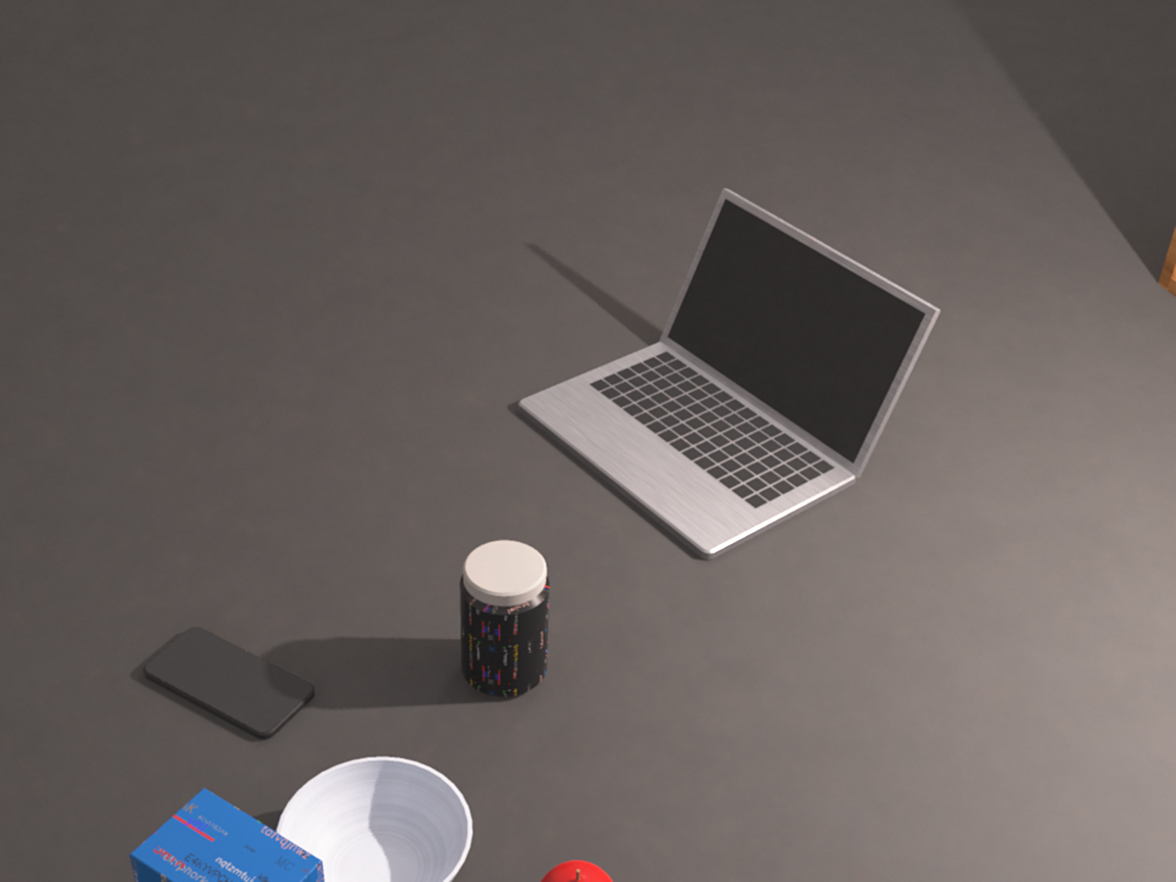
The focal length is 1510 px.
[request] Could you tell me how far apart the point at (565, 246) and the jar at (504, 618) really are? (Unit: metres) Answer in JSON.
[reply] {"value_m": 0.79}
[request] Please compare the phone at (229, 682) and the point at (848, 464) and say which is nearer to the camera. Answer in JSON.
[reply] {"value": "phone at (229, 682)"}
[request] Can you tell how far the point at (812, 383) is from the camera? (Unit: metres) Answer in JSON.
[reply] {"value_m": 1.58}
